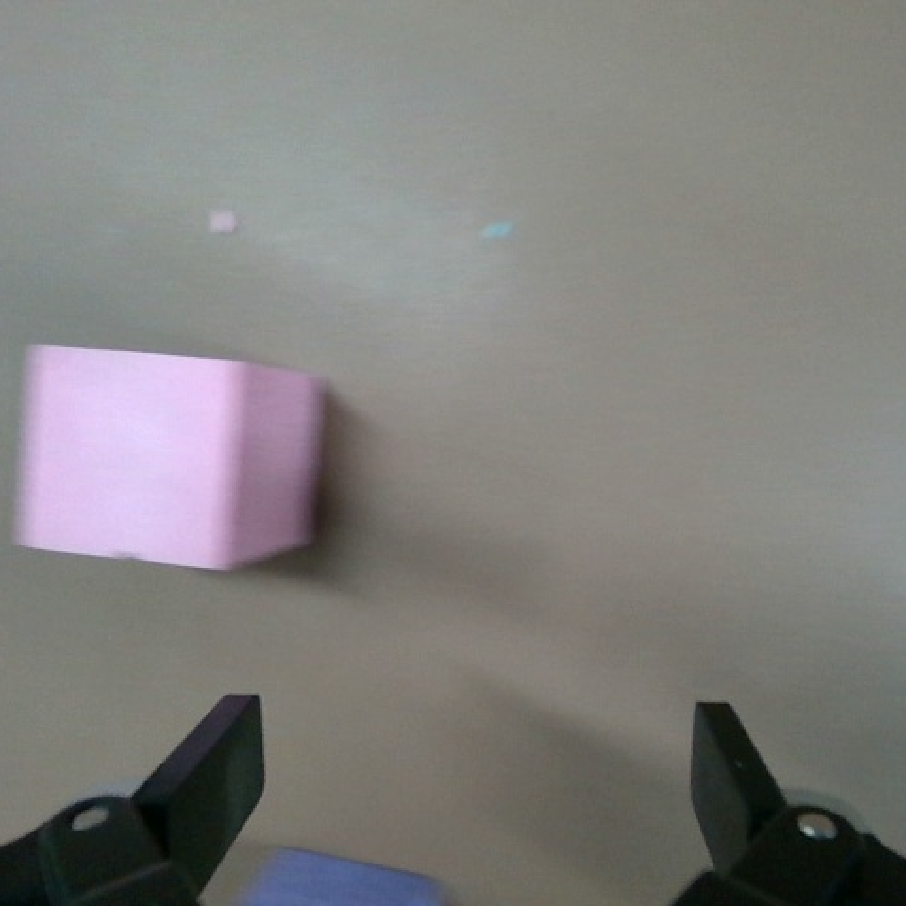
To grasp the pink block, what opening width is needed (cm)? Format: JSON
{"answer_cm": 5.8}
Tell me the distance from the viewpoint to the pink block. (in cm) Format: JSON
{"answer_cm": 20.3}
